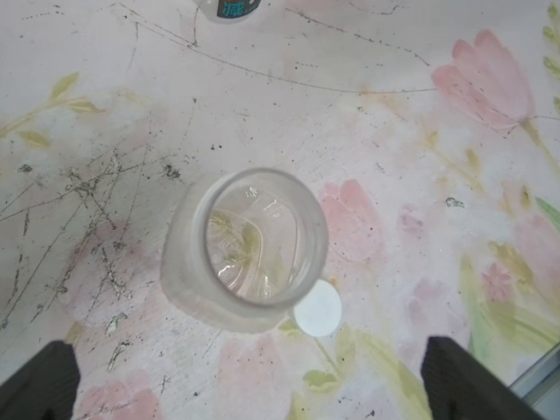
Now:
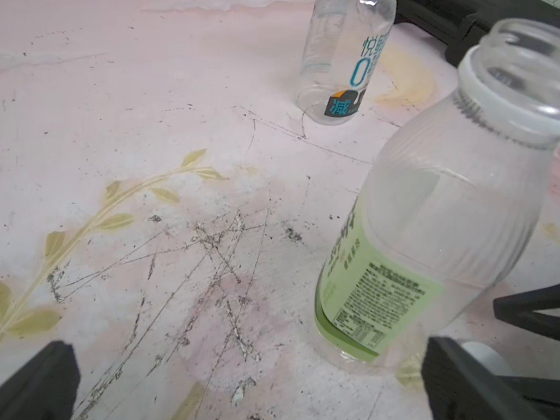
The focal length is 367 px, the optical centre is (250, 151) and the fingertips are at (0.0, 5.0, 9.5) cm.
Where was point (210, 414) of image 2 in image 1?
[87, 345]
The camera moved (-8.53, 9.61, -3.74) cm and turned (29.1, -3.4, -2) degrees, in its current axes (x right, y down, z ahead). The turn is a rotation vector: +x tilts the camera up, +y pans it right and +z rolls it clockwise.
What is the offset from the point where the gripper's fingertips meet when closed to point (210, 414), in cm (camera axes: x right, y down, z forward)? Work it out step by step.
In image 1: (87, 345)
Lens distortion: small
With the camera's turn undone = (87, 345) rotated by (-29.1, 3.4, 2) degrees = (11, 686)
Disparity in y = 686 − 414 = 272 px
Pixels from centre = 686 − 151 = 535 px
Depth = (focal length × move down − pixels from centre × move ahead) / disparity = (367 × 9.61 − 535 × (-3.74)) / 272 = (3526.87 − (-2000.9)) / 272 = 5527.77 / 272 = 20.3 cm
Right of the camera ≈ -2.2 cm
Down from the camera ≈ 13.7 cm
Offset = (right, down, depth) − fingertips = (-2.2, 13.7, 20.3) − (0.0, 5.0, 9.5) = (-2.2, 8.7, 10.8) cm
Between the fingers? no
